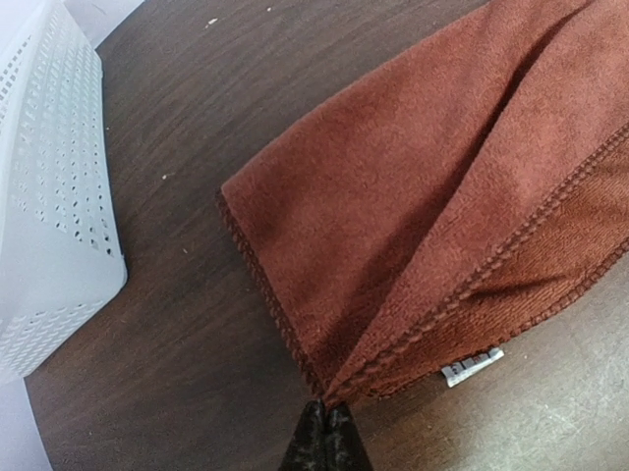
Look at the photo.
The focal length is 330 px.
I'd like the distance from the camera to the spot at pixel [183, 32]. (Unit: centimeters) roughly 22.9 centimeters
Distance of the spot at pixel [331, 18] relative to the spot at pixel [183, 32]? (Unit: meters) roughly 0.142 meters
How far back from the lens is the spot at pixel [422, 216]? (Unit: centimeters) roughly 13.1 centimeters
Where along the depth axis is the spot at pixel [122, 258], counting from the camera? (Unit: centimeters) roughly 18.5 centimeters
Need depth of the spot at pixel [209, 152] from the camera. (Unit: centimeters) roughly 18.4 centimeters
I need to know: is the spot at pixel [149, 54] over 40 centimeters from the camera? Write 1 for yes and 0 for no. 0
